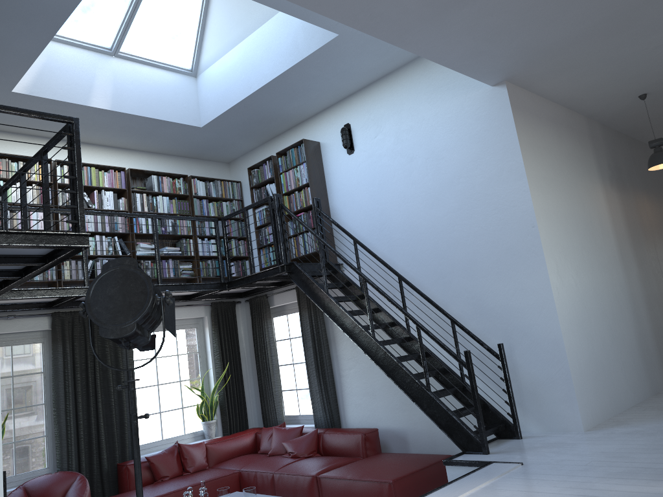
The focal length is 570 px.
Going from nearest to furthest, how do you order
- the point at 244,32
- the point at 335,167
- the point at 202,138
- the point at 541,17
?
the point at 541,17
the point at 244,32
the point at 335,167
the point at 202,138

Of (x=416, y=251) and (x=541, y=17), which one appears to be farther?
(x=416, y=251)

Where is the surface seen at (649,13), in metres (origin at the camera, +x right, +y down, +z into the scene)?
(2.62, -1.75, 4.73)

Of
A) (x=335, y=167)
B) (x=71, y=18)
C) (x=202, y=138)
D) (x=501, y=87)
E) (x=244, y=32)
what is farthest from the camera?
(x=202, y=138)

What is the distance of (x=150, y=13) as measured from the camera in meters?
6.58

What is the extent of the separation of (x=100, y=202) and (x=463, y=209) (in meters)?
4.33

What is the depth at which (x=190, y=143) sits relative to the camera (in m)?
7.86

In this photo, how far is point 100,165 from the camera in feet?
23.3

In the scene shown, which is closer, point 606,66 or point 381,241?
point 606,66

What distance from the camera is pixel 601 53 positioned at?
5.33 metres

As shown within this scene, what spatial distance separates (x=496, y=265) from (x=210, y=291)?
3713mm

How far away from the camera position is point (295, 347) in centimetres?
783

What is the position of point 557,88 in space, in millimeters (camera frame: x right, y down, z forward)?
(2364, -1438, 6011)

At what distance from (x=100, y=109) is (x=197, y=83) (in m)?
1.44

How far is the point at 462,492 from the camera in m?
3.64

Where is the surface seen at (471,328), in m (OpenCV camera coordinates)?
(1.40, 1.03, 5.77)

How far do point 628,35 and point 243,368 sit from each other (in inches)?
244

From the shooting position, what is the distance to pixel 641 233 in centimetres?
743

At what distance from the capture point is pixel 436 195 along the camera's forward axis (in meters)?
6.13

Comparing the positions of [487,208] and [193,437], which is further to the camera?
[193,437]

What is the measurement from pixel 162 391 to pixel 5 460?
6.16 ft

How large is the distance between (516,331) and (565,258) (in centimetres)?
87

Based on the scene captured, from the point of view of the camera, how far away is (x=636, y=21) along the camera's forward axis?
481cm
